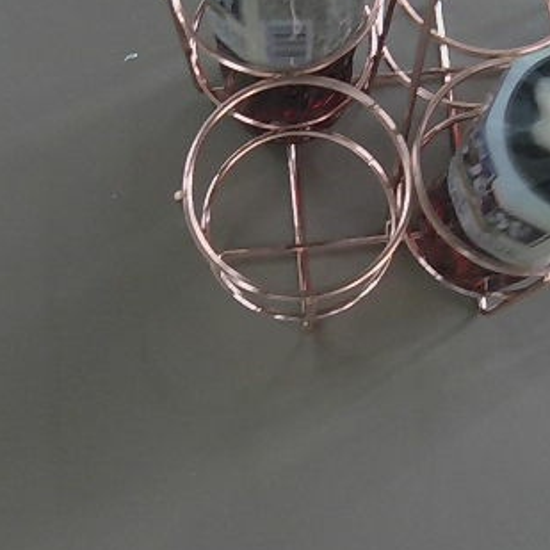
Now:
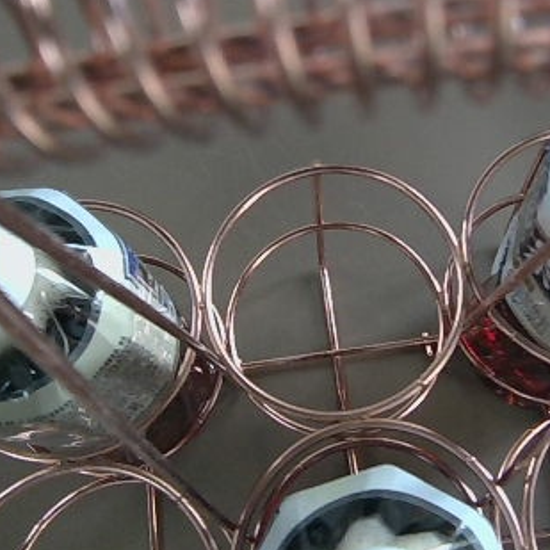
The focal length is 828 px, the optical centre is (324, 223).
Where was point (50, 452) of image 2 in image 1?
[270, 69]
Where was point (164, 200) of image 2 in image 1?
out of view
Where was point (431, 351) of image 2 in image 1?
hidden
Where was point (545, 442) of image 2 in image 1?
out of view
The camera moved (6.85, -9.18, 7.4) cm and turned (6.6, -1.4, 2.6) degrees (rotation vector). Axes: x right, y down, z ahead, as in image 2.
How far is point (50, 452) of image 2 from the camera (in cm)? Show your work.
In image 1: (270, 69)
Lens distortion: small
With the camera's turn undone = (270, 69) rotated by (-6.6, 1.4, -2.6) degrees = (286, 168)
Parallax in y = 168 - 452 = -284 px
Pixels from centre = 168 - 223 = -55 px
Depth = (focal length * move down - pixels from centre * move ahead) / parallax = (828 * (-9.18) - (-55) * 7.4) / (-284) = (-7601.04 - (-407)) / (-284) = -7194.04 / (-284) = 25.3 cm
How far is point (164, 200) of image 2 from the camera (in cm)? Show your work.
In image 1: out of view, so can't triangulate
Depth by eye ≈ 40.7 cm
